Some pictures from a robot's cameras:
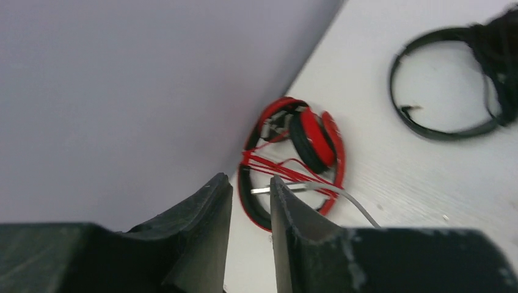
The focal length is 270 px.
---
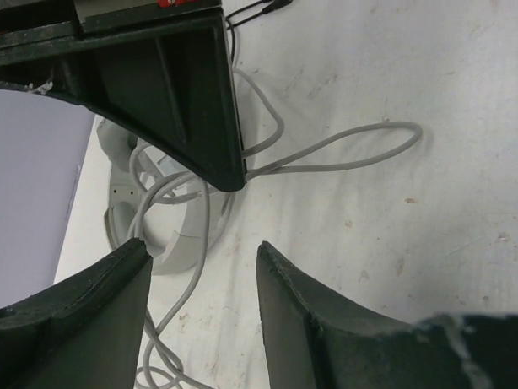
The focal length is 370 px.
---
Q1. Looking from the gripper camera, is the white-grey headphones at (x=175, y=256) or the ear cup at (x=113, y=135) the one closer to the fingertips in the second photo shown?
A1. the white-grey headphones

